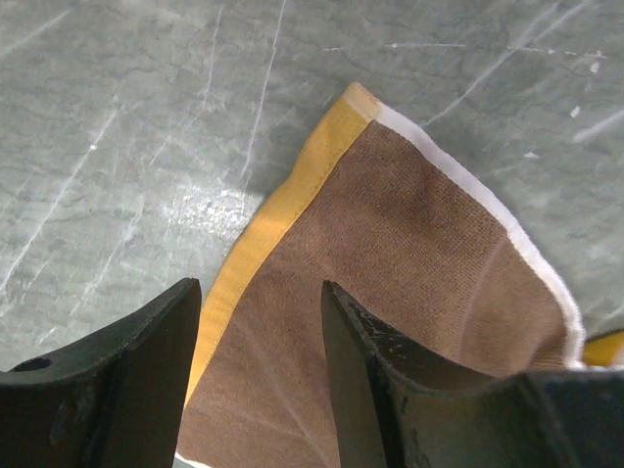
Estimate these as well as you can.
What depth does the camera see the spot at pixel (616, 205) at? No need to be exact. About 18 cm.
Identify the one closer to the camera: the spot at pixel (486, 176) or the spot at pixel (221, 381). The spot at pixel (486, 176).
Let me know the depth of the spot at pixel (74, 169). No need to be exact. About 18 cm.
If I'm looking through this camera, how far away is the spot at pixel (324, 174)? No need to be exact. About 18 cm.
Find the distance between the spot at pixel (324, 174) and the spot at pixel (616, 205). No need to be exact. About 12 cm.
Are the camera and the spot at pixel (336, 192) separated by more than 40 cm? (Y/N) N.
